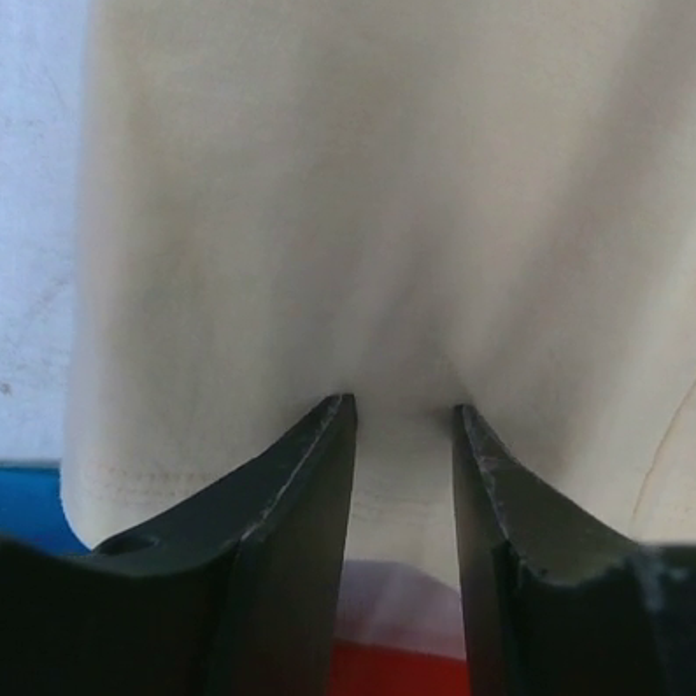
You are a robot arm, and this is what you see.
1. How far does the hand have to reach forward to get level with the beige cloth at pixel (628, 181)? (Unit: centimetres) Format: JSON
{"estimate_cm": 1.6}
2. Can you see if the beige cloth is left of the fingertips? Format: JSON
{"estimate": false}
